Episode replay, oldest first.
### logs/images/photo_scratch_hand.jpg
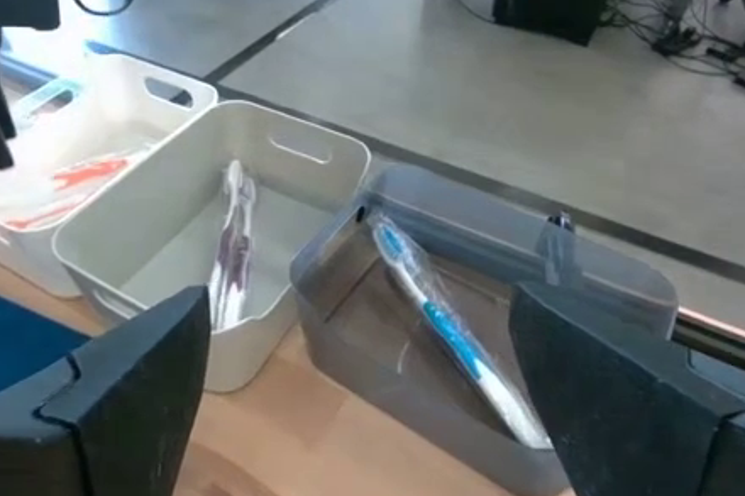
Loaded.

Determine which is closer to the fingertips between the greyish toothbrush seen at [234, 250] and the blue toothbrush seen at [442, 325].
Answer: the blue toothbrush
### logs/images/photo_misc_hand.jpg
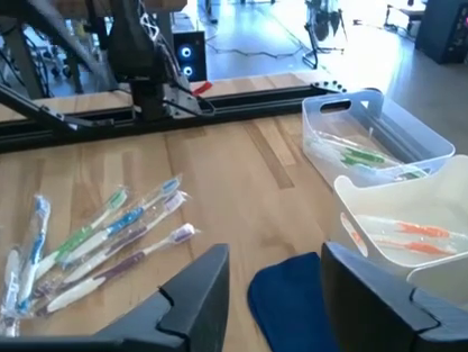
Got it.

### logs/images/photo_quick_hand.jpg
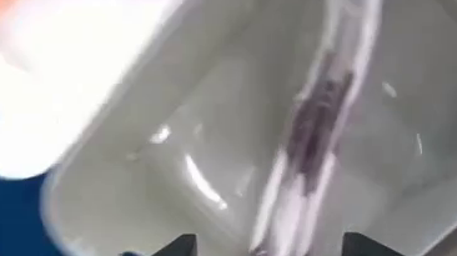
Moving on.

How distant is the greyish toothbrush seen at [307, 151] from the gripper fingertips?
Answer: around 108 mm
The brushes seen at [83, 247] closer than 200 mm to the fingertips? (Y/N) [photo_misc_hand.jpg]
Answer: N
